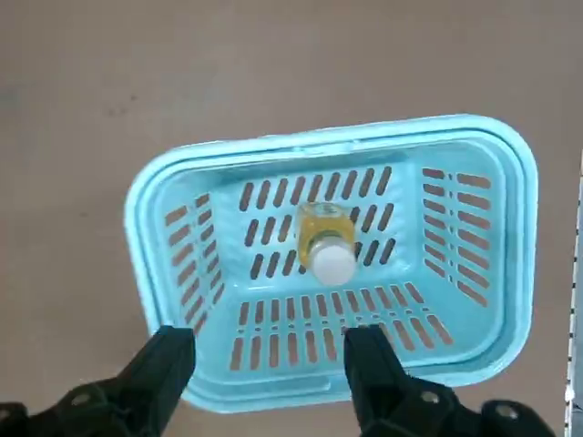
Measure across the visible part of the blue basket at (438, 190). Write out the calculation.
Actual span ≈ 32.2 cm
Edge pixels: (139, 288), (535, 240)
Span in pixels = √((535 − 139)² + (288 − 240)²) = 399 px
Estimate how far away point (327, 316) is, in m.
0.41
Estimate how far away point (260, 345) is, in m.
0.37
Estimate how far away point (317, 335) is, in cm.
37.6
